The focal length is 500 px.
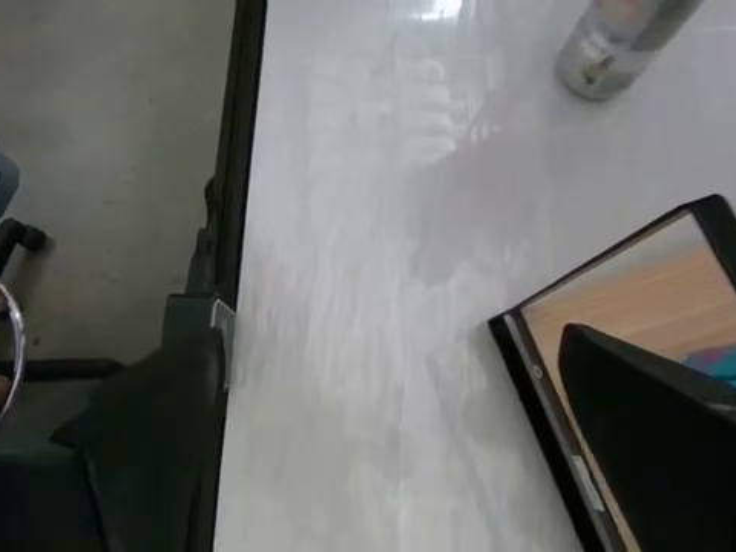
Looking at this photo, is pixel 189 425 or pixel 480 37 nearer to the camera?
pixel 189 425

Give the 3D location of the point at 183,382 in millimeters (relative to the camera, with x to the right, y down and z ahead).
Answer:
(-32, 18, 84)

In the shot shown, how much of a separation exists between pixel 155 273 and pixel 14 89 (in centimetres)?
62.1

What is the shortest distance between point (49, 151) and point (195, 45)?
0.457 metres

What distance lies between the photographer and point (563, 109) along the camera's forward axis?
0.369 m

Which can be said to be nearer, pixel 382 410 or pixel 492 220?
pixel 382 410

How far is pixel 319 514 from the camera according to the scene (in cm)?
27.4

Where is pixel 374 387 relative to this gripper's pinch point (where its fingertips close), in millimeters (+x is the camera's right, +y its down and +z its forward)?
(-2, 48, 187)

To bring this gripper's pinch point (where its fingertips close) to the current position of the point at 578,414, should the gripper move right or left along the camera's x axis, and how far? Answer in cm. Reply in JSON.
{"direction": "right", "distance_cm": 3.7}

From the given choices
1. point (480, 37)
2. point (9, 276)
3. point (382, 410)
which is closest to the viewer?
point (382, 410)

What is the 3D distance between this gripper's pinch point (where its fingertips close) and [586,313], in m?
0.199

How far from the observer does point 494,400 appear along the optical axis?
303 millimetres

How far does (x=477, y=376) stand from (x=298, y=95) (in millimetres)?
227

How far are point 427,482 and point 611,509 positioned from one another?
0.094 meters

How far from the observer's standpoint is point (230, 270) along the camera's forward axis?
0.998ft

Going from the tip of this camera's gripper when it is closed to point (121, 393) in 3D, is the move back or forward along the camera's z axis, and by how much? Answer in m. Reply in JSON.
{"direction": "back", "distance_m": 0.037}

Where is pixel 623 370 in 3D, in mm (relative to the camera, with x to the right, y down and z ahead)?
(44, 16, 87)

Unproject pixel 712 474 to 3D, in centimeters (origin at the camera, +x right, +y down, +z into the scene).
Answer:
(4.7, 2.7, 6.9)

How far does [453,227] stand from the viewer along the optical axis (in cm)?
33.2

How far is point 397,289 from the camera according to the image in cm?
31.6

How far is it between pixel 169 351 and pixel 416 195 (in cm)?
26.5

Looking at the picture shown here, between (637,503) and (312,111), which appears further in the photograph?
(312,111)

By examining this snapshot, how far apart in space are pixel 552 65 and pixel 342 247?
219mm

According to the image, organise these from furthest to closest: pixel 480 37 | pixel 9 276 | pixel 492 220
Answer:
pixel 9 276 > pixel 480 37 > pixel 492 220

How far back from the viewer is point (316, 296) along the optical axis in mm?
309

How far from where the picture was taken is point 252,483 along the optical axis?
27.4cm

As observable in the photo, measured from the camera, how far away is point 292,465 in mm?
279
